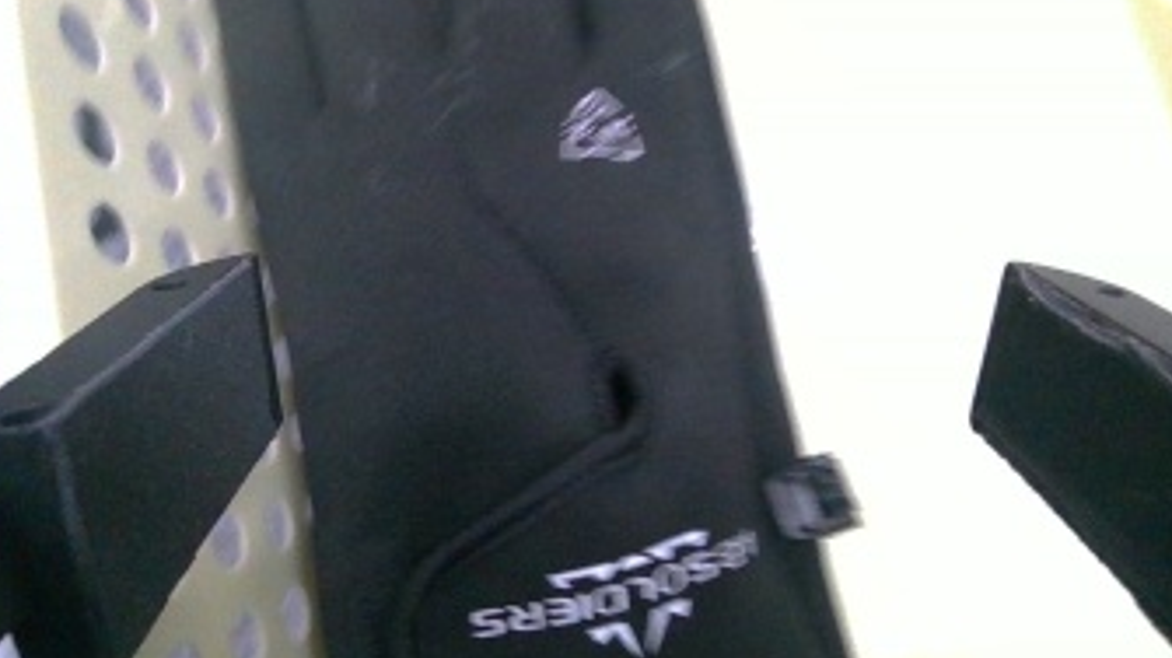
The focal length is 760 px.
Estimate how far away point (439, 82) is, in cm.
13.9
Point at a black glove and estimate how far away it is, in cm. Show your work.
Position in the image: (568, 582)
Edges: (296, 364), (758, 284)
Size in the image = sqrt((758 - 296)^2 + (364 - 284)^2) = 469 px
Physical size ≈ 8.7 cm
Distance from the camera = focal length * physical size / size in the image = 760 * 8.7 / 469 = 14.1 cm
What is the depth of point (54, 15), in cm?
11.0
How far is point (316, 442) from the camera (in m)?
0.132
